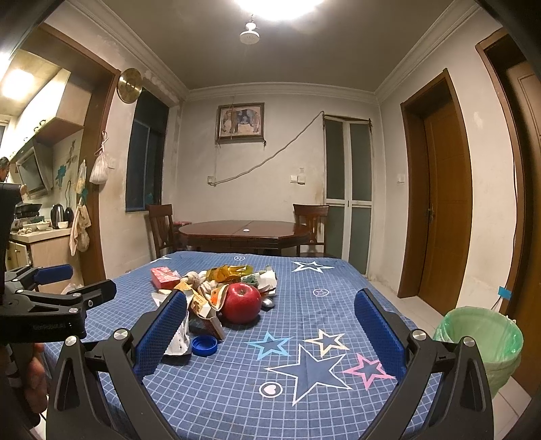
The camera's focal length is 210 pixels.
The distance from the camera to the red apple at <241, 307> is 32.1 centimetres.
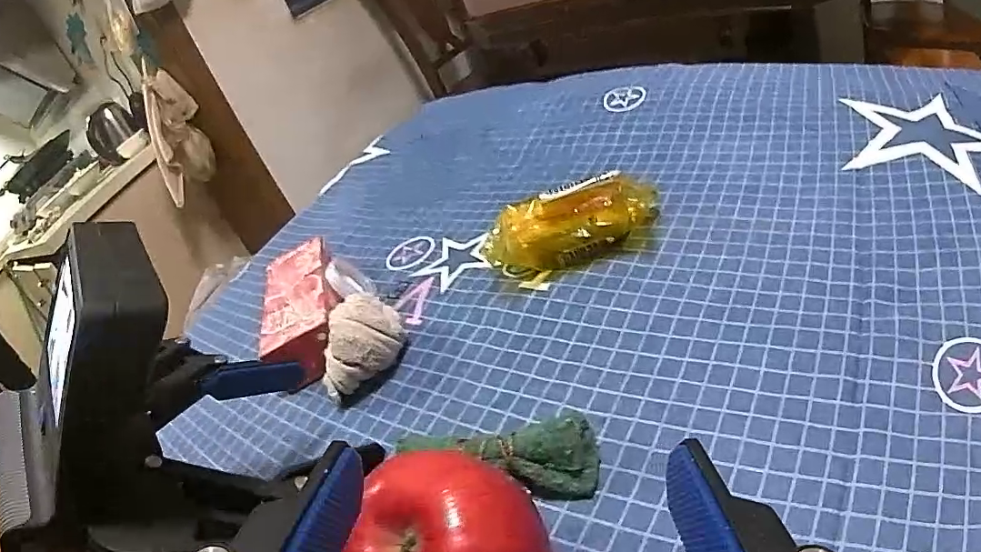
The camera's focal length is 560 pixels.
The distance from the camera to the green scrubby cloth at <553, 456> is 22.6 centimetres.
